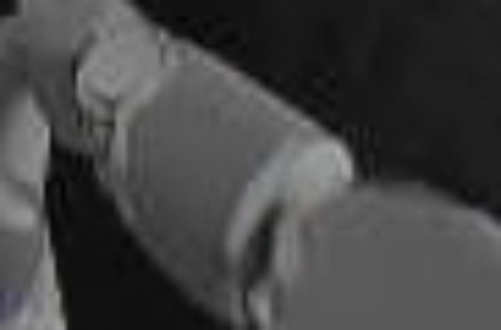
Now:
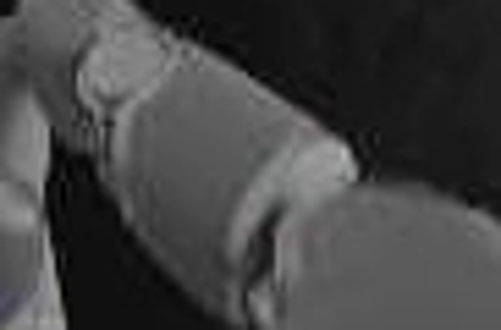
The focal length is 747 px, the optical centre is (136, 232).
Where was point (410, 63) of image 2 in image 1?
[398, 59]
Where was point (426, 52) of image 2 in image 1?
[415, 48]
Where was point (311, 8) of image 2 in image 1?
[299, 4]
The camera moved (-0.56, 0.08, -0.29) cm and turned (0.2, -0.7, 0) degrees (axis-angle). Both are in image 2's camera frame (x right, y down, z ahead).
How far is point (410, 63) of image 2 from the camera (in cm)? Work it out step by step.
Match in image 1: (398, 59)
Lens distortion: too large to triangulate
Depth ≈ 117.0 cm
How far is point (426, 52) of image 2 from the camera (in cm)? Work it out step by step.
Match in image 1: (415, 48)
Lens distortion: too large to triangulate
Depth ≈ 120.3 cm
